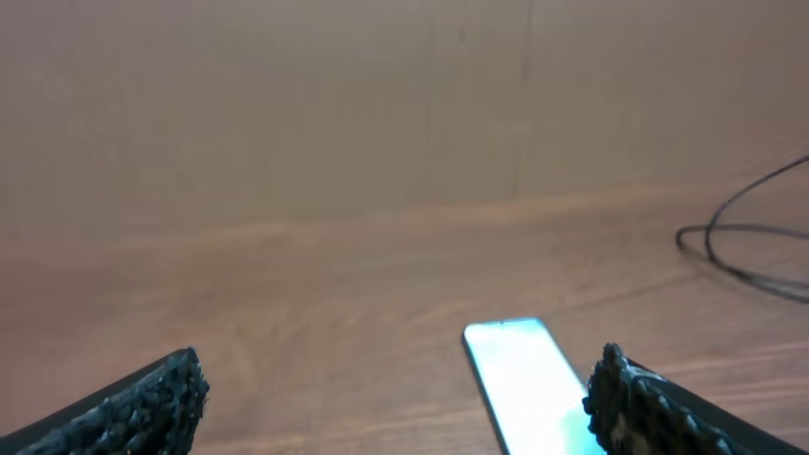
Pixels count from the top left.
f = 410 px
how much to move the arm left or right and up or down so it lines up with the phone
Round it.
10 cm right and 18 cm down, roughly.
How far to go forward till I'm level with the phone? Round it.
I'd say 16 cm.
